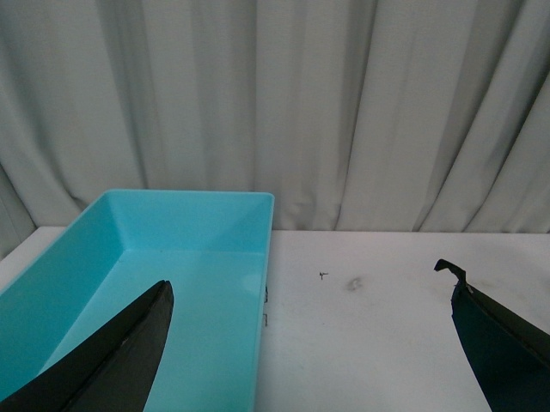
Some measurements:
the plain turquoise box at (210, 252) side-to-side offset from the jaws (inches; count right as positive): -4.1
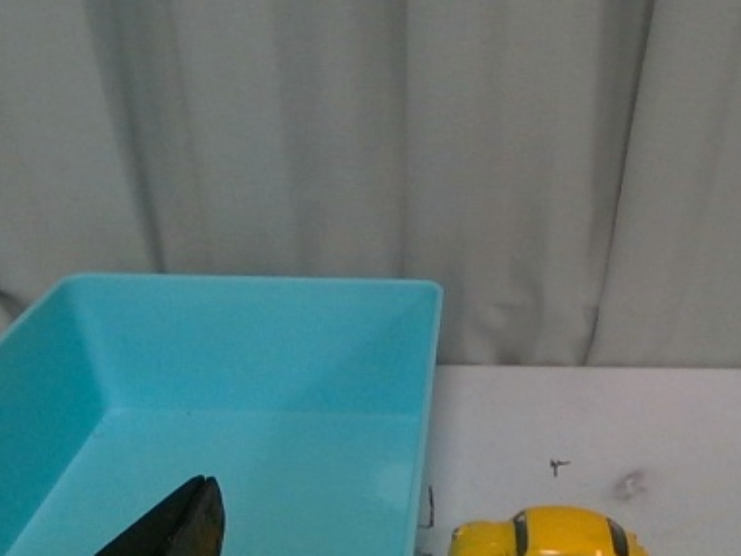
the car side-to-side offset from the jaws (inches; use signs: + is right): 1.8
